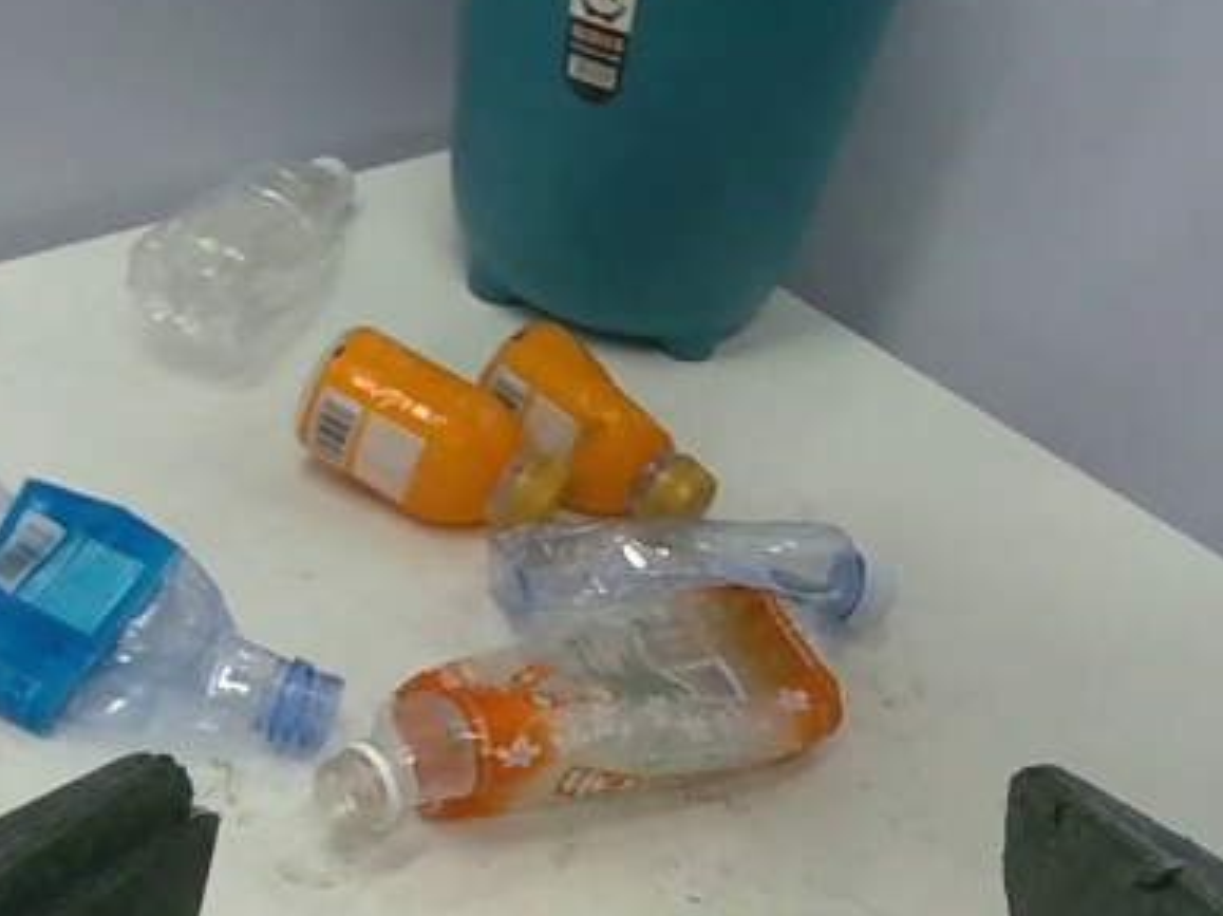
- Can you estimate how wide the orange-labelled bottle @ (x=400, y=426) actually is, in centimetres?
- approximately 6.1 cm
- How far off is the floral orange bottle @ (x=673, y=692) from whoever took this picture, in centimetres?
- approximately 52.4 cm
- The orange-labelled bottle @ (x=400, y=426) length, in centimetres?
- approximately 11.7 cm
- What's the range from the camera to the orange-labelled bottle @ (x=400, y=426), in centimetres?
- approximately 58.9 cm
